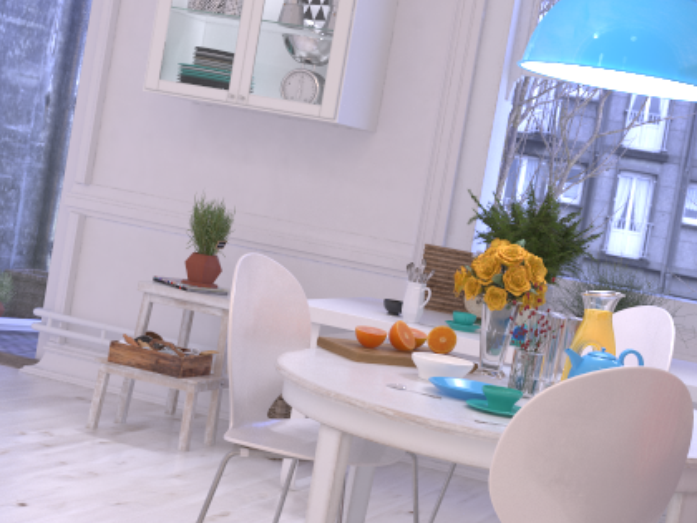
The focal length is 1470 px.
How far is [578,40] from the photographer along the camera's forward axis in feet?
11.3

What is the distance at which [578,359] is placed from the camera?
3.31 metres

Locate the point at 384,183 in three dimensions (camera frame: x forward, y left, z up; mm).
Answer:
(5787, -142, 306)

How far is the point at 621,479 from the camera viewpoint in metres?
2.41

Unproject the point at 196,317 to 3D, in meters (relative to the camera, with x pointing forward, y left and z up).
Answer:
(6.10, 0.62, -0.23)

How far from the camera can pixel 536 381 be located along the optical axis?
3.36 m

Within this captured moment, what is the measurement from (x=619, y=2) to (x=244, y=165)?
2.78 meters

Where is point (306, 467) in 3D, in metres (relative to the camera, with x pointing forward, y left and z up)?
(5.30, 0.15, -0.74)

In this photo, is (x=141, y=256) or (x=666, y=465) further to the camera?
(x=141, y=256)

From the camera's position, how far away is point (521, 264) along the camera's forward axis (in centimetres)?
360

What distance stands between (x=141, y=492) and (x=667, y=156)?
5.02 m

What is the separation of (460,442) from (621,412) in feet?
1.76

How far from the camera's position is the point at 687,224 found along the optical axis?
8623 mm

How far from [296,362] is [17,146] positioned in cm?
419

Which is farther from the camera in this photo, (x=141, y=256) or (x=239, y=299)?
(x=141, y=256)

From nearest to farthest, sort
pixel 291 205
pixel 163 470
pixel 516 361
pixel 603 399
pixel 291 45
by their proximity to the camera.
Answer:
pixel 603 399 < pixel 516 361 < pixel 163 470 < pixel 291 45 < pixel 291 205

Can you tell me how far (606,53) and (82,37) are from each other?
439 centimetres

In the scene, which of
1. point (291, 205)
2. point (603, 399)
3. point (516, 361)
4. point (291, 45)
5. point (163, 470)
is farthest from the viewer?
point (291, 205)

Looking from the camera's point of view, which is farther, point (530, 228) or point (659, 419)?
point (530, 228)

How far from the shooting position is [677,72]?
340cm

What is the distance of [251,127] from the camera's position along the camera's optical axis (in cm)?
601

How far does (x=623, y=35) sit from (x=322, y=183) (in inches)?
102

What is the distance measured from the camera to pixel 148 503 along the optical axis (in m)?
4.43
